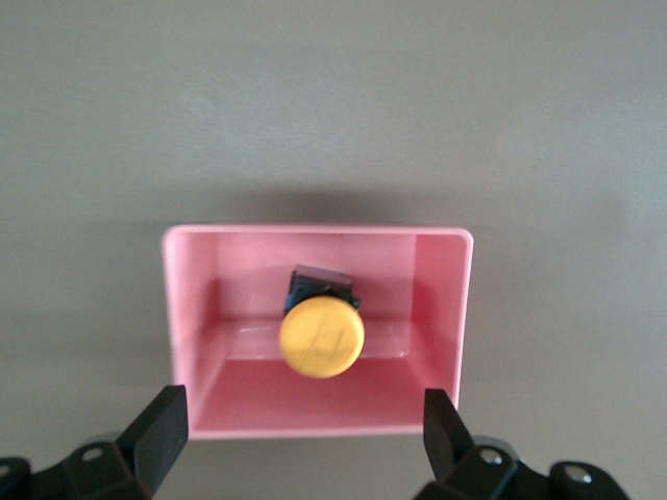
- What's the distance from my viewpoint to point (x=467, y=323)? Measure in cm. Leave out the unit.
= 27.9
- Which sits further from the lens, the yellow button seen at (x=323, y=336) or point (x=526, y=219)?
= point (x=526, y=219)
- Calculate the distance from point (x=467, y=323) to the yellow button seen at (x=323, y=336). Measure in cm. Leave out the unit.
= 13.6
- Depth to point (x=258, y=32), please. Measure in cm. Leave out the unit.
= 23.2
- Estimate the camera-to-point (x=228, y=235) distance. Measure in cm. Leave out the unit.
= 25.1
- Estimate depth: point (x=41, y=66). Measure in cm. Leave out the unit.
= 22.4
